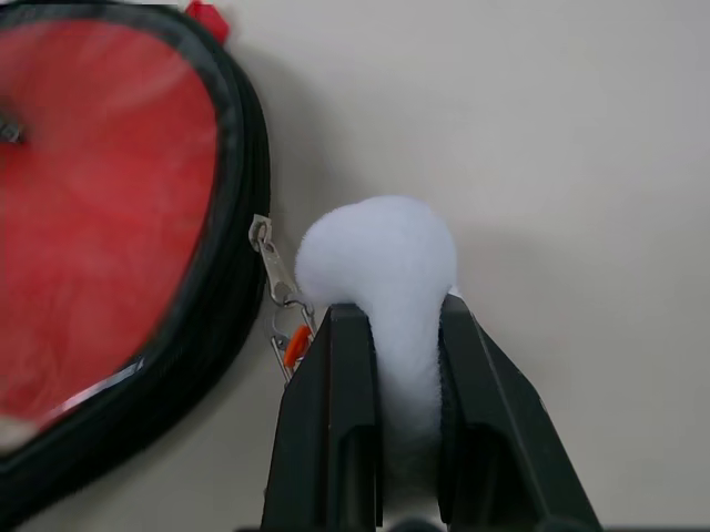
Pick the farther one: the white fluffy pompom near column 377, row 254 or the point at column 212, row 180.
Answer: The point at column 212, row 180.
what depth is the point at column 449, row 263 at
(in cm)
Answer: 7.9 cm.
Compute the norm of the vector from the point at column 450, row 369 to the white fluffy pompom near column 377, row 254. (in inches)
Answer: 0.9 in.
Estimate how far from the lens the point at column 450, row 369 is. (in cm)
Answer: 6.2 cm.
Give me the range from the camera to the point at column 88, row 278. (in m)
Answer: 0.135 m.
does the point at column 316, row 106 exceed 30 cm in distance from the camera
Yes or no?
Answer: No.
